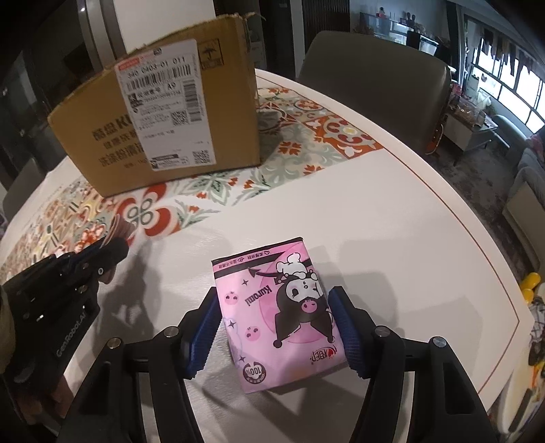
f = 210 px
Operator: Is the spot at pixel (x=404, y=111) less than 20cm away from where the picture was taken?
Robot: No.
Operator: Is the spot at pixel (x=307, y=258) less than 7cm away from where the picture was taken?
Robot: No.
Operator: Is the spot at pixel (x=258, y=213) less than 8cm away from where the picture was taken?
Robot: No.
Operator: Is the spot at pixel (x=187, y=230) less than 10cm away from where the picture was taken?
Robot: No.
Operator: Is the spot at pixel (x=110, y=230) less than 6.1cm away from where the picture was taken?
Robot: No.
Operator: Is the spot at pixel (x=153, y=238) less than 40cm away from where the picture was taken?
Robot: Yes.
